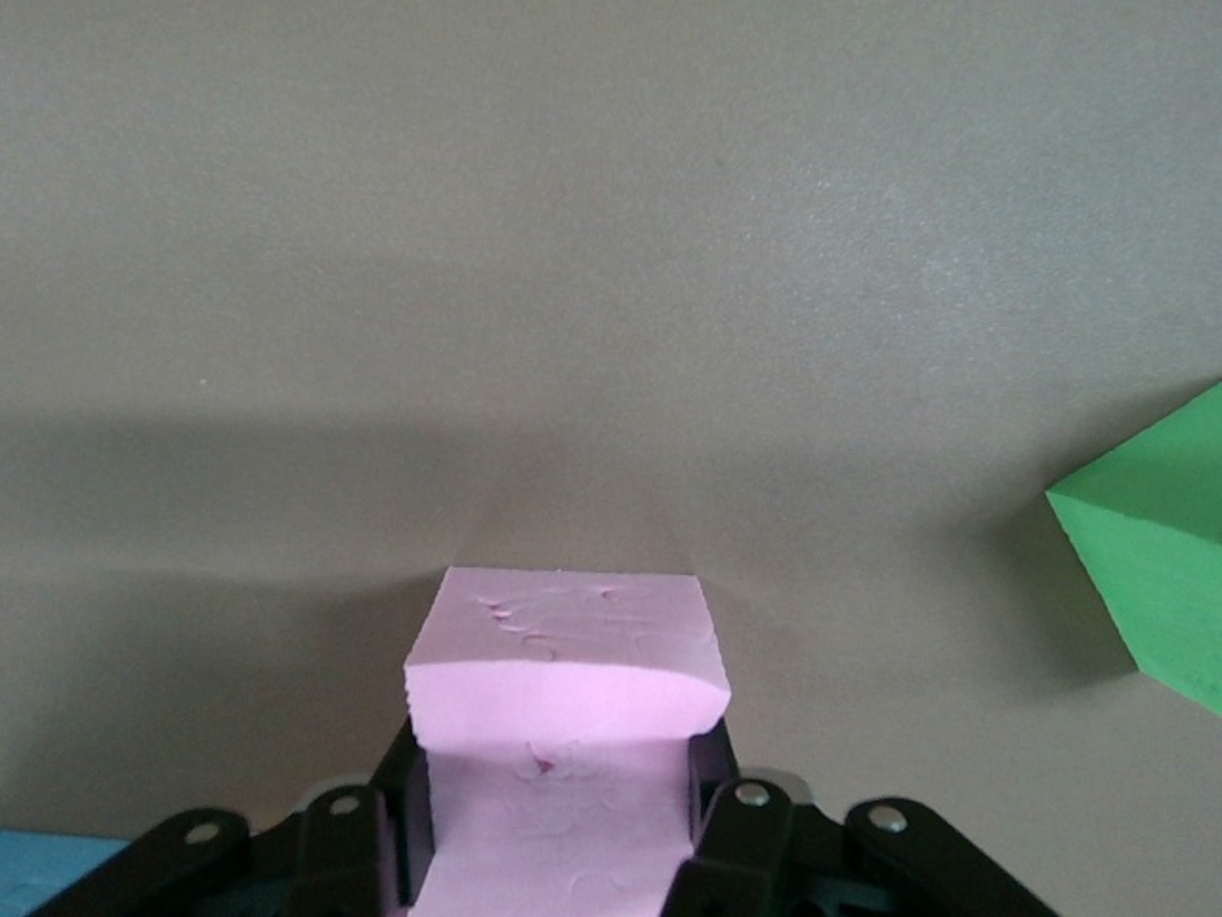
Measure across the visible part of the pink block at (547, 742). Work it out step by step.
Actual span ≈ 4.7 cm
Edge pixels: (421, 742), (684, 742)
Span in the image = 684 - 421 = 263 px
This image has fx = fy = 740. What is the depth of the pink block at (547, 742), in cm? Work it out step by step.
Depth = focal length * actual span / span in the image = 740 * 4.7 / 263 = 13.2 cm
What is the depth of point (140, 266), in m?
0.176
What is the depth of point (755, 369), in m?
0.182
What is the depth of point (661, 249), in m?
0.177
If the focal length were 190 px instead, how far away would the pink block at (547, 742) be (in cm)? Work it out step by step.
Depth = focal length * actual span / span in the image = 190 * 4.7 / 263 = 3.4 cm
